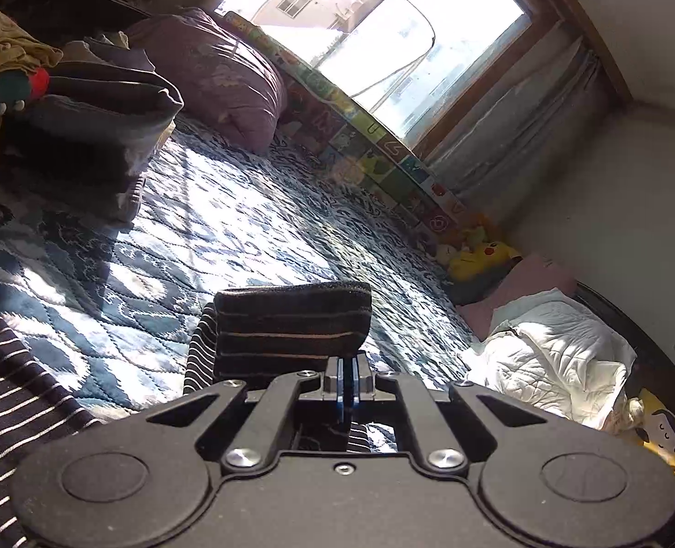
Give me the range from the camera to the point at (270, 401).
0.09 m
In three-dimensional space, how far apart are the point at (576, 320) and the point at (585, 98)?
1.63 m
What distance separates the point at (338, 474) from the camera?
0.06 m
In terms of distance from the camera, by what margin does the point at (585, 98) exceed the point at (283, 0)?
0.27 m
